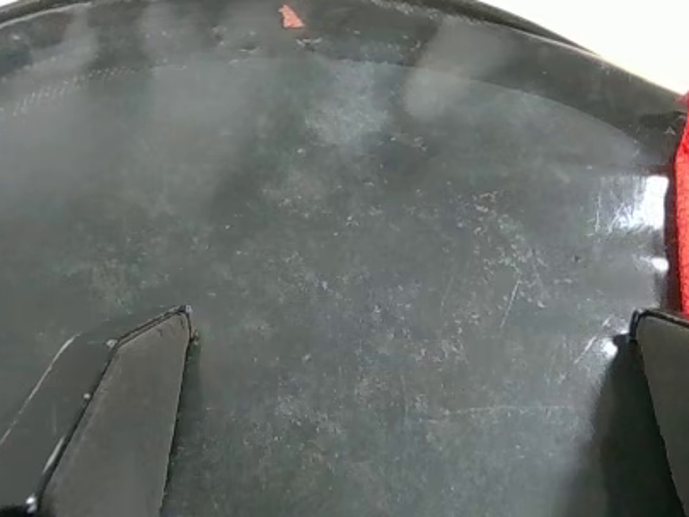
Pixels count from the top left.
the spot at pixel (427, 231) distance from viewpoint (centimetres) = 12
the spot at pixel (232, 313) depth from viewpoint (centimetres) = 11
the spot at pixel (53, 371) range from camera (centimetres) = 8
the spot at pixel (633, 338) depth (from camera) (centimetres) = 11
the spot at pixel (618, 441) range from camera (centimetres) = 10
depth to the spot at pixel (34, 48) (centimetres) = 14
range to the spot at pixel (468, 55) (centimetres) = 14
